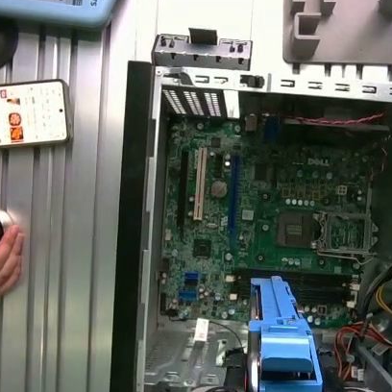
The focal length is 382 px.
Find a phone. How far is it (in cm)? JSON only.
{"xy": [5, 113], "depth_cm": 46.2}
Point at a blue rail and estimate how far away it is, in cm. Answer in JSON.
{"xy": [284, 345], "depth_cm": 13.5}
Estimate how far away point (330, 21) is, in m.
0.46
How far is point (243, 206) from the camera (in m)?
0.47
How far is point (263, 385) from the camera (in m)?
0.13
